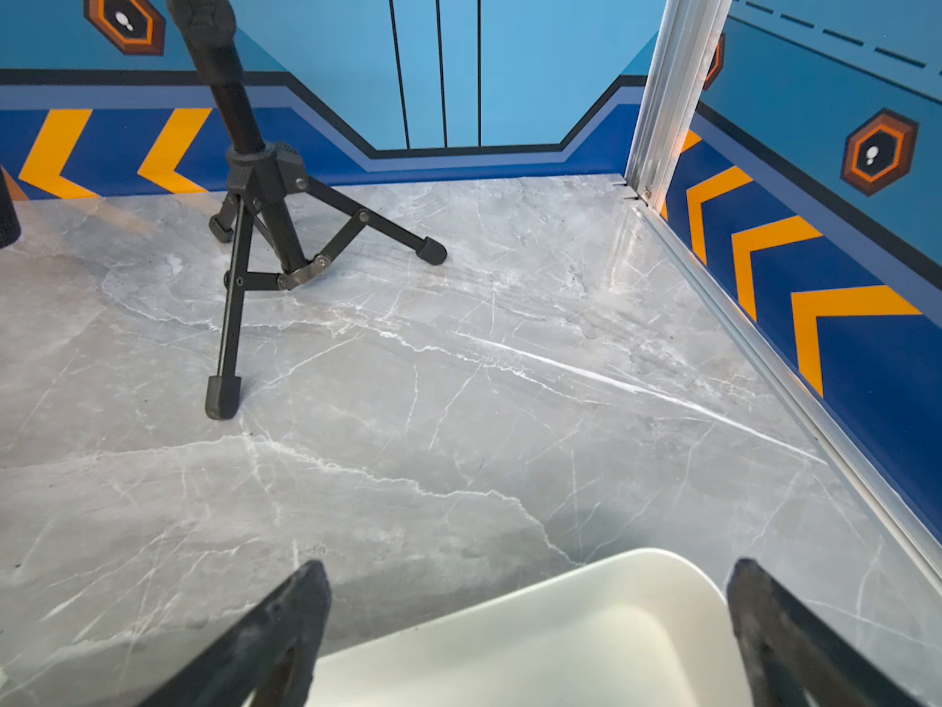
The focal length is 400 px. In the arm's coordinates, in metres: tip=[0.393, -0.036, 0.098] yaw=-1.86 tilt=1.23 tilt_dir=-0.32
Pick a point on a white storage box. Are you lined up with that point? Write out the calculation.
White storage box: pixel (525, 642)
Spot straight below the gripper: (514, 655)
Offset right in the picture ≈ 0.004 m
Offset up in the picture ≈ 0.004 m
Picture right, in the arm's axes = (cos(yaw), sin(yaw)) = (cos(-1.86), sin(-1.86)) = (-0.285, -0.958)
Picture up, in the arm's axes = (-sin(yaw), cos(yaw)) = (0.958, -0.285)
Move = offset right × picture right + offset up × picture up = 0.004 × (-0.285, -0.958) + 0.004 × (0.958, -0.285) = (0.003, -0.005) m
Goal = tip + move = (0.393, -0.036) + (0.003, -0.005) = (0.396, -0.041) m
Distance to move = √(0.003² + (-0.005)²) = 0.006 m
Lined up (within 0.02 m)? 0.006 < 0.02, so yes
